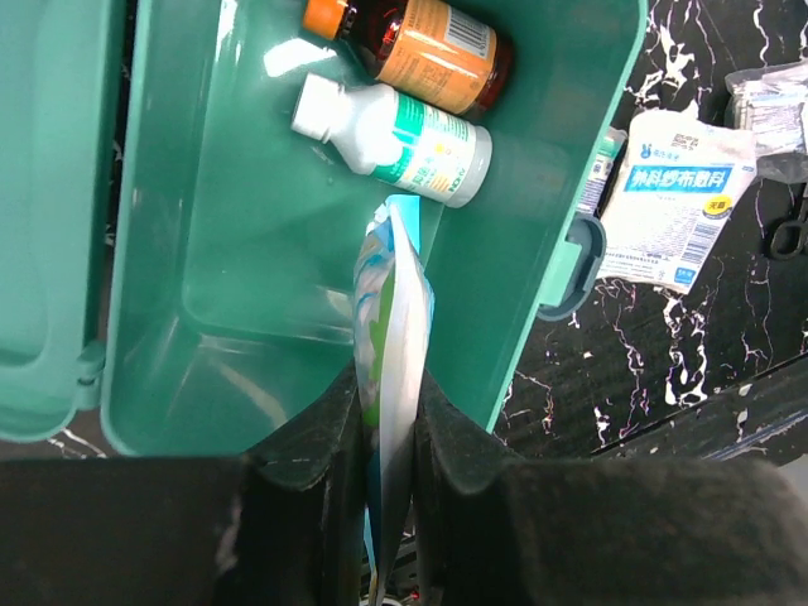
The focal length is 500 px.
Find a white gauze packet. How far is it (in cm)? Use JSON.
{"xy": [688, 169], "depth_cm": 30.9}
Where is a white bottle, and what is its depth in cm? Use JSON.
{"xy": [394, 138], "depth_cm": 23.8}
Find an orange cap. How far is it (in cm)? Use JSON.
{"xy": [326, 18], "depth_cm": 22.2}
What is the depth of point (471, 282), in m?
0.254
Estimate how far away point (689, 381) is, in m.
0.410
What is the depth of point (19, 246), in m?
0.182
